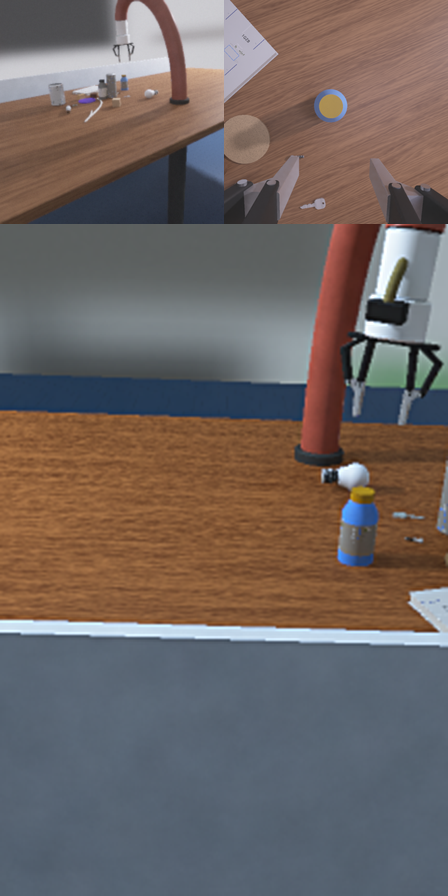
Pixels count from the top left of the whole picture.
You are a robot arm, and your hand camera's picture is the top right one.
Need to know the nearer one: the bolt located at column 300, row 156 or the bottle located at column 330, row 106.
The bottle is nearer the lens.
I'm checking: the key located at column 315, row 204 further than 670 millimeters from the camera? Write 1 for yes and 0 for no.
0
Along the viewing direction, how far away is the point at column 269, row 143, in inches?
Depth: 12.0 inches.
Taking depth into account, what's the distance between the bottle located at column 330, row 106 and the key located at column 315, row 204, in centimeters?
It's about 21.0 centimeters.
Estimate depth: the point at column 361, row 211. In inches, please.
About 12.7 inches.
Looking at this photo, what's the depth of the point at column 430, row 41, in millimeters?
About 310 millimeters from the camera.
